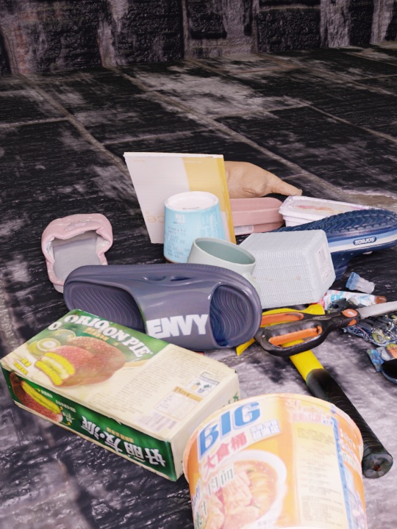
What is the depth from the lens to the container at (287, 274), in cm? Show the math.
Edges: (252, 273), (335, 273)
True size across the view: about 11.2 cm
Size in the image = 335 - 252 = 83 px
Focal length: about 670 px
Depth = focal length * true size / size in the image = 670 * 11.2 / 83 = 90.4 cm
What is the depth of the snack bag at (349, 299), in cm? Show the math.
Edges: (317, 303), (384, 297)
True size across the view: about 9.3 cm
Size in the image = sqrt((384 - 317)^2 + (303 - 297)^2) = 67 px
Depth = focal length * true size / size in the image = 670 * 9.3 / 67 = 93.0 cm
